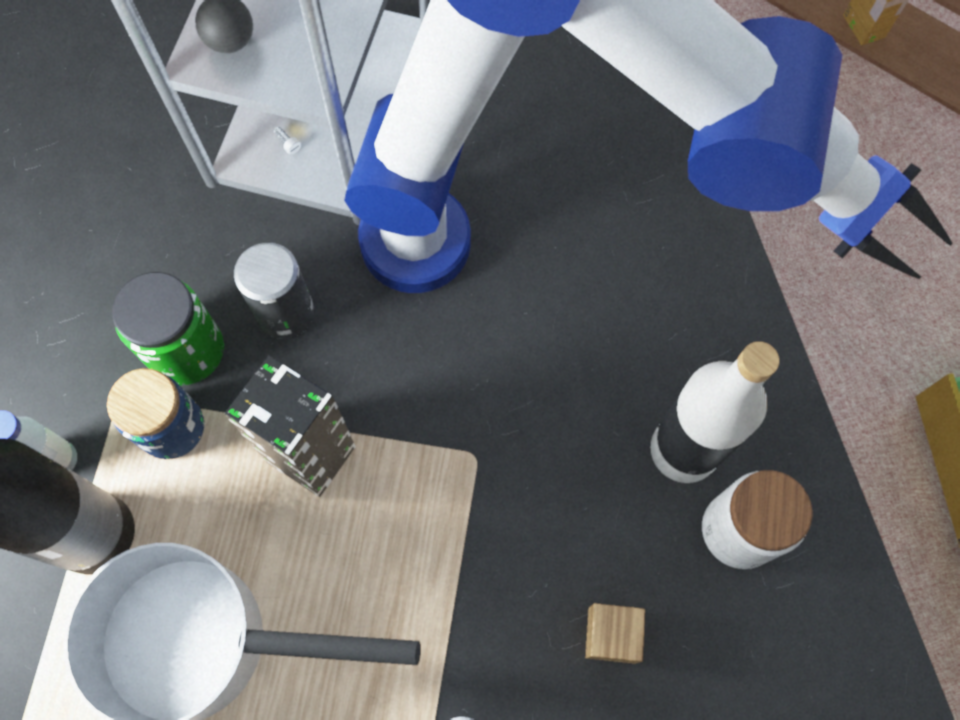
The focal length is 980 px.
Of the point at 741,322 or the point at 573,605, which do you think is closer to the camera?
the point at 573,605

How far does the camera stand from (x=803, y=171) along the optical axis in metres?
0.71

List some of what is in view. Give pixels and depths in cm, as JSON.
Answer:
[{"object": "pot", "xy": [183, 637], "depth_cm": 100.6}, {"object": "bolt", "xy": [289, 142], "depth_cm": 116.8}]

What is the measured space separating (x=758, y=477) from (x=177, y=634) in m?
0.61

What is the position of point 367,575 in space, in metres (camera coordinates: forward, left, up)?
(1.032, 0.119, -0.228)

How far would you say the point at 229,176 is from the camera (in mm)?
1173

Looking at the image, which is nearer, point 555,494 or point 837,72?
point 837,72

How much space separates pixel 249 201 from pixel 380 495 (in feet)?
1.30

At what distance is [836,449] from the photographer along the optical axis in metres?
1.08

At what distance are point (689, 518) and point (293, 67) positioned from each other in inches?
24.85

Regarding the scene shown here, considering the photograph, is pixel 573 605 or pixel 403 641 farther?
pixel 573 605

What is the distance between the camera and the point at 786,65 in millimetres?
704

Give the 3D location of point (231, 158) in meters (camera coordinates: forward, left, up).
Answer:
(1.181, 0.301, 0.244)

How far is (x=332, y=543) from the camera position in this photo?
1.04 meters

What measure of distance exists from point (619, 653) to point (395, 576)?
9.65 inches

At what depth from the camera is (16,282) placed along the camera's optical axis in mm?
1143

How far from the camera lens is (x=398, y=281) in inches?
43.79

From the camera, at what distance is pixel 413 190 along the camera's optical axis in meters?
0.94
